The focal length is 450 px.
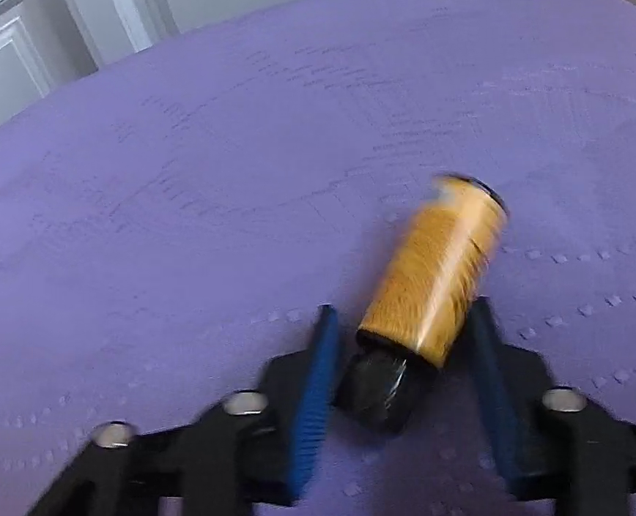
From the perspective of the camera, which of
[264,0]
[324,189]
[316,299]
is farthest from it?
[264,0]

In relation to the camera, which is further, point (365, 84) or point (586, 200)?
point (365, 84)

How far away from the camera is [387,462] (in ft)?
0.340

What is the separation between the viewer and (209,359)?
13.1cm

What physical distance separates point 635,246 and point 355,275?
0.292 feet

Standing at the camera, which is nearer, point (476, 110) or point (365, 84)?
point (476, 110)

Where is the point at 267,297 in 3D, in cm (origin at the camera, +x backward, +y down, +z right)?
(-13.8, 1.2, -1.6)

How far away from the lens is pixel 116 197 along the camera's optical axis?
0.589ft

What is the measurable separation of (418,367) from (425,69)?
0.450ft

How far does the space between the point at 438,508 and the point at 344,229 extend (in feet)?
0.292

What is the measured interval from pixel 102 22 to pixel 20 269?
31.7cm

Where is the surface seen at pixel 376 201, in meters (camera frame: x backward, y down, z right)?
(-0.149, -0.019, 0.019)

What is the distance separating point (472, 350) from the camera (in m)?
0.102

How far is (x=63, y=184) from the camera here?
19.4 centimetres

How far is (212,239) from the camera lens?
155mm

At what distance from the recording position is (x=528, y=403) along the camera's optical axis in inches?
2.97

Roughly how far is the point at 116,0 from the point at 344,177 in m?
0.363

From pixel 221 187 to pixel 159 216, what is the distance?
2.7cm

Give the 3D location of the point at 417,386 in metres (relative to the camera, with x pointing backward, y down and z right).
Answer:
(-0.105, 0.032, 0.023)

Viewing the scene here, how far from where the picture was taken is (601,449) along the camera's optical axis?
5.9 cm

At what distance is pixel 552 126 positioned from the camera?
14.9 centimetres

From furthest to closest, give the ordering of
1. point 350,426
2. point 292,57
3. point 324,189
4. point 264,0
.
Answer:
point 264,0, point 292,57, point 324,189, point 350,426

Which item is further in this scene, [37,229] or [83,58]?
[83,58]
